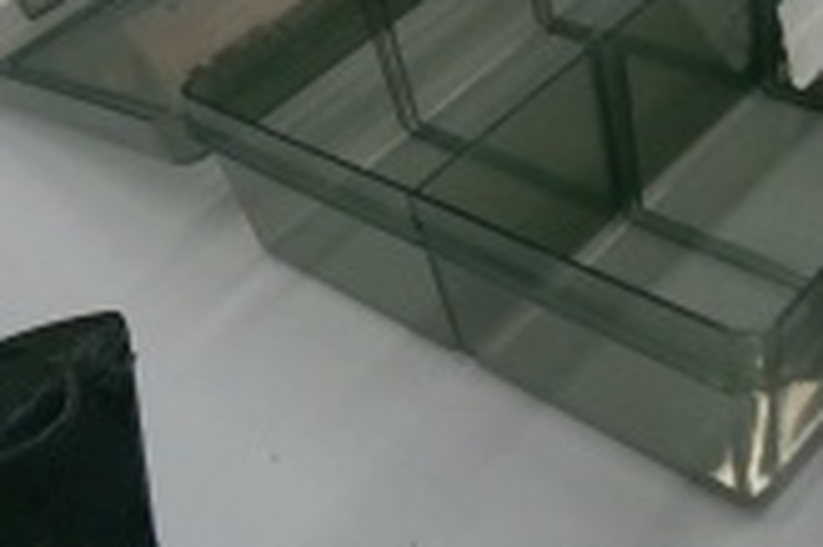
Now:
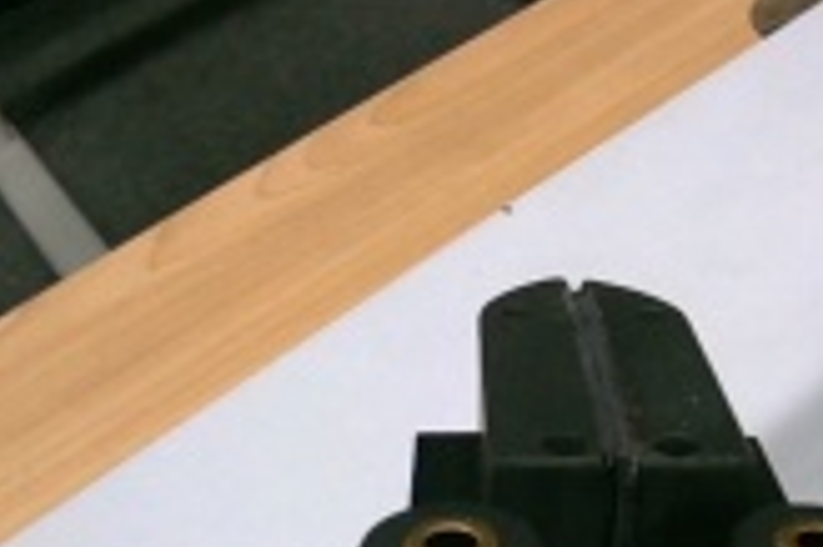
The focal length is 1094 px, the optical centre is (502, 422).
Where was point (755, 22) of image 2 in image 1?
out of view
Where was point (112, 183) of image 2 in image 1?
out of view
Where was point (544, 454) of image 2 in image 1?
on the gripper
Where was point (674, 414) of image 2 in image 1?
on the gripper
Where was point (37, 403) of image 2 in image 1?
out of view
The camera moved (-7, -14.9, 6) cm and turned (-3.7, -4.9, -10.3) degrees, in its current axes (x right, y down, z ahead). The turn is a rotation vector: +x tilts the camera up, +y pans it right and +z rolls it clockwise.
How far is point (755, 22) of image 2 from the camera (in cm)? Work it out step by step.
Match in image 1: out of view, so can't triangulate
Depth by eye: about 37.6 cm
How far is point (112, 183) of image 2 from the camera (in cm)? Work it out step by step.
Match in image 1: out of view, so can't triangulate
Depth by eye: about 142.1 cm
